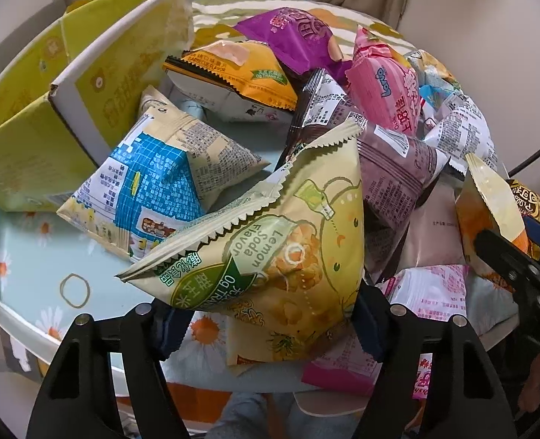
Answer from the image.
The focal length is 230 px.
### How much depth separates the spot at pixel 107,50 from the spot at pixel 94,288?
about 5.9 centimetres

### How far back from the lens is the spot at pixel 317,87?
about 12.9 centimetres

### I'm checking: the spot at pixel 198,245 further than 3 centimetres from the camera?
yes

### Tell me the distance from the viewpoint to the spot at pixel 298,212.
about 7.4 centimetres

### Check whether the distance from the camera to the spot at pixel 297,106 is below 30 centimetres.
yes

